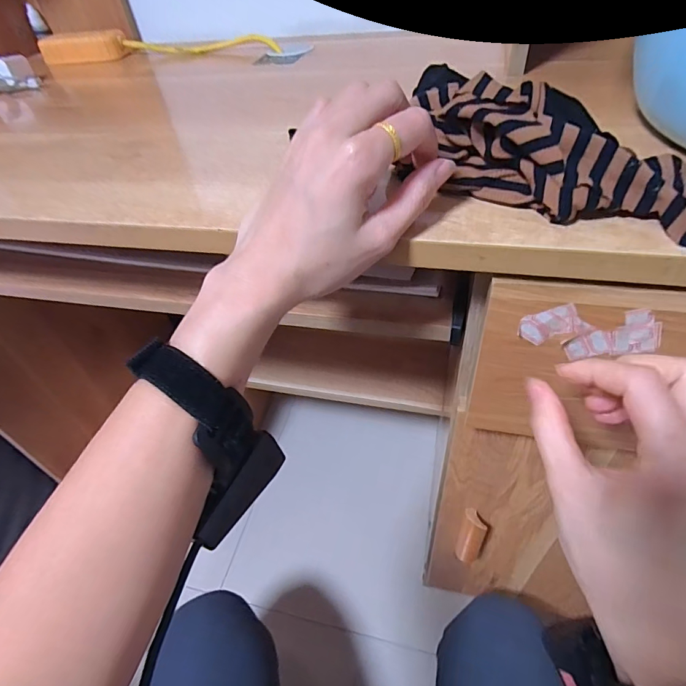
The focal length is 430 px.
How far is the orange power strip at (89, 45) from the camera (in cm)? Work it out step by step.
Opposite edges: (40, 51), (124, 46)
Real size: about 13.0 cm
Size in pixels = sqrt((124 - 40)^2 + (51 - 46)^2) = 84 px
Distance = focal length * real size / size in pixels = 430 * 13.0 / 84 = 66.5 cm
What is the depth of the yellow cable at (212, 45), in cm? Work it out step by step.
Opposite edges: (125, 48), (278, 44)
Real size: about 22.4 cm
Size in pixels = sqrt((278 - 125)^2 + (48 - 44)^2) = 153 px
Distance = focal length * real size / size in pixels = 430 * 22.4 / 153 = 63.0 cm
